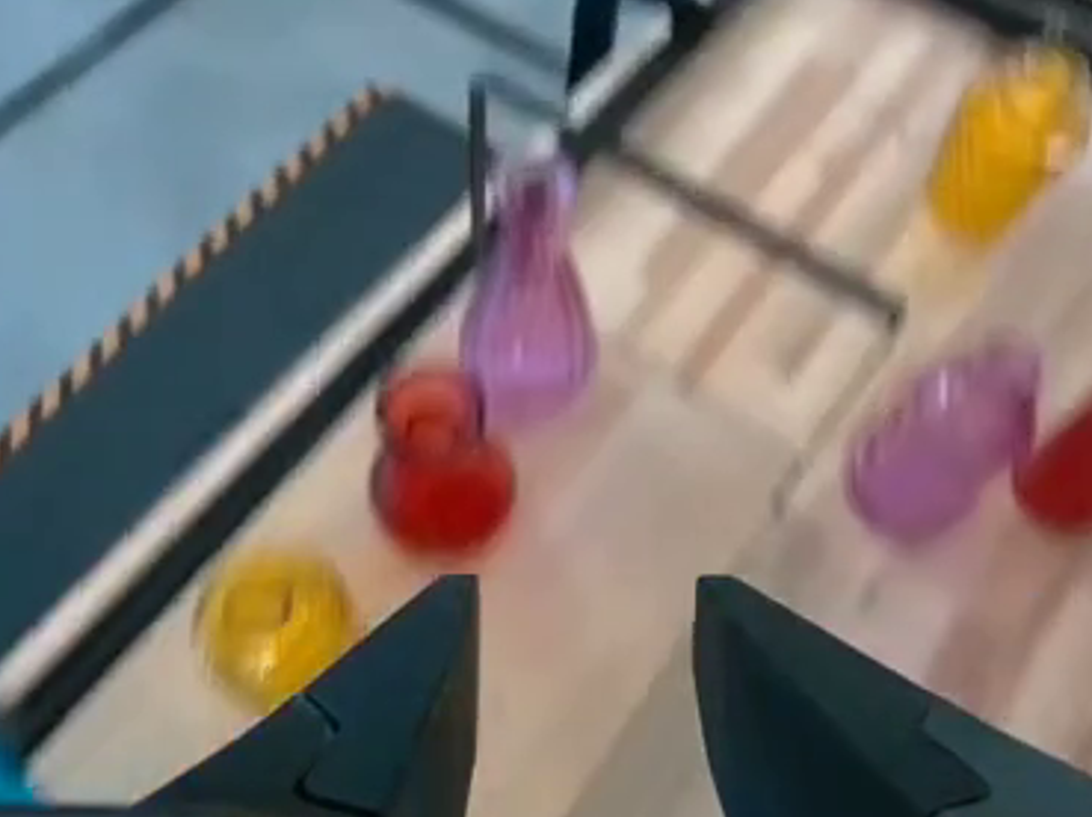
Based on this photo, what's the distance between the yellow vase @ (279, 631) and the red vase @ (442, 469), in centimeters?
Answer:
About 9.4 cm.
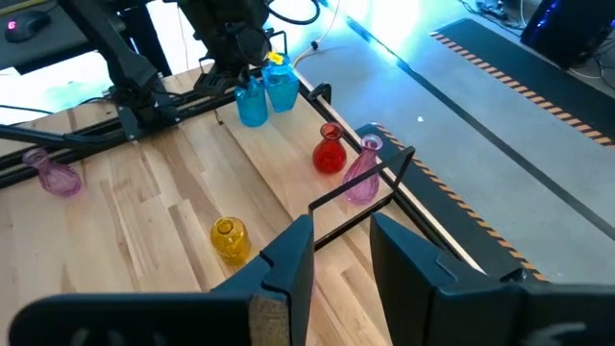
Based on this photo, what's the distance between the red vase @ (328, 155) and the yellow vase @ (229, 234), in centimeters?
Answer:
About 23.0 cm.
